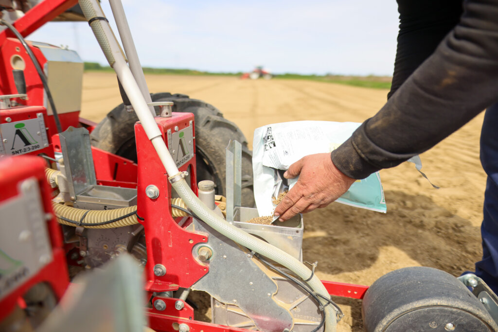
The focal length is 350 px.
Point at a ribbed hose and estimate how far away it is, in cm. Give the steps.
Pixel: (95, 217)
Endpoints: (54, 212), (136, 219)
Size in pixels = √((136 - 54)² + (219 - 212)²) = 82 px
Actual size ≈ 24.9 cm
Depth = focal length × actual size / size in pixels = 350 × 24.9 / 82 = 106.3 cm
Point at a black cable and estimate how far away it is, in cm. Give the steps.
Pixel: (96, 223)
Endpoints: (57, 217), (136, 213)
Size in pixels = √((136 - 57)² + (217 - 213)²) = 79 px
Actual size ≈ 23.7 cm
Depth = focal length × actual size / size in pixels = 350 × 23.7 / 79 = 105.0 cm
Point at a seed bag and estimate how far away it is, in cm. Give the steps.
Pixel: (294, 148)
Endpoints: (253, 149), (380, 180)
Size in pixels = √((380 - 253)² + (180 - 149)²) = 131 px
Actual size ≈ 39.0 cm
Depth = focal length × actual size / size in pixels = 350 × 39.0 / 131 = 104.2 cm
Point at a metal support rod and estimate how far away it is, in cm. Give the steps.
Pixel: (234, 178)
Endpoints: (231, 222), (235, 141)
Size in pixels = √((235 - 231)² + (222 - 141)²) = 81 px
Actual size ≈ 22.4 cm
Depth = focal length × actual size / size in pixels = 350 × 22.4 / 81 = 96.8 cm
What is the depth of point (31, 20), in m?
1.280
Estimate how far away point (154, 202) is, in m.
0.981
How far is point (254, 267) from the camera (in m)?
1.000
